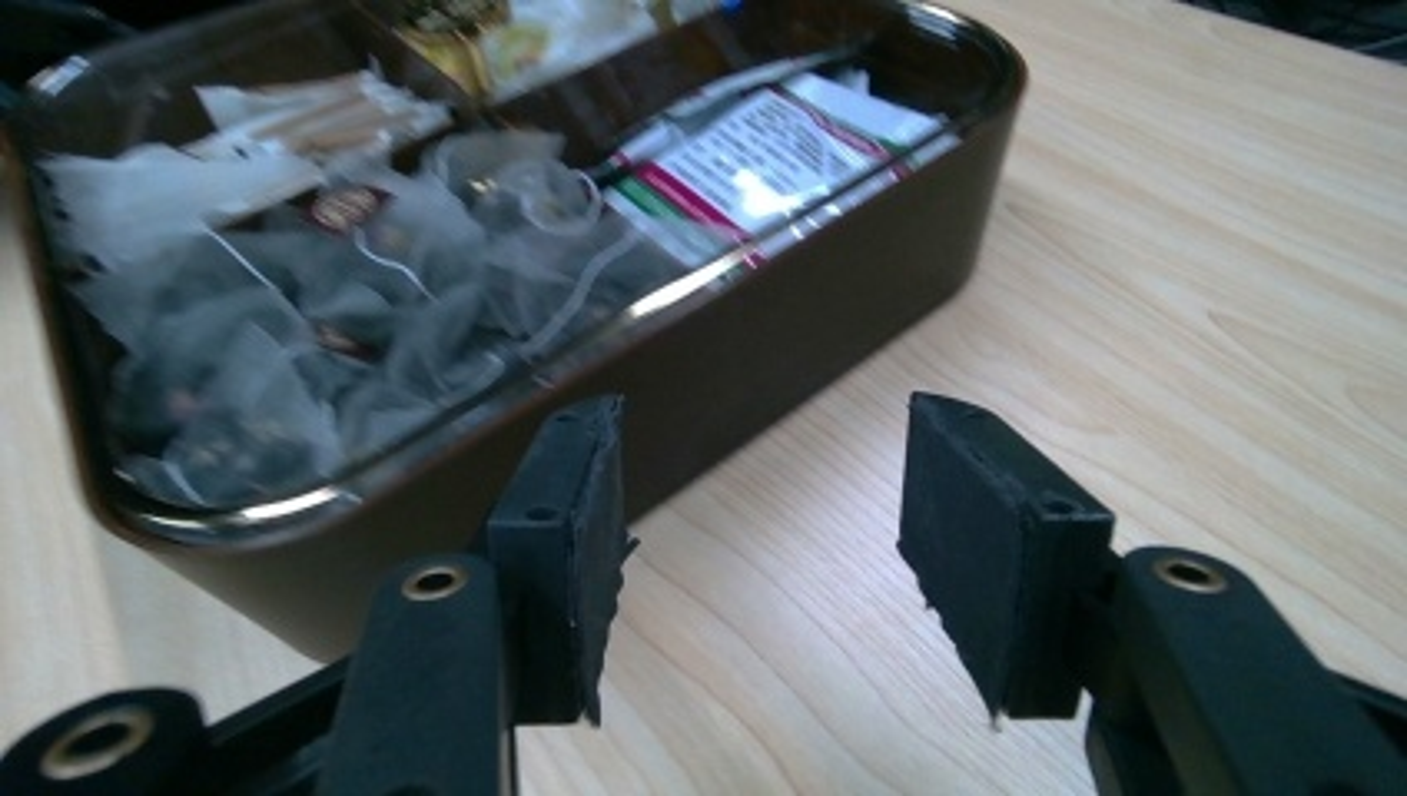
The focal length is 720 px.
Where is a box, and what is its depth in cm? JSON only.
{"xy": [741, 339], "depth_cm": 17.0}
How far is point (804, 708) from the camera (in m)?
0.16
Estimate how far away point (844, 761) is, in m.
0.15
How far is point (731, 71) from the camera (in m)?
0.27
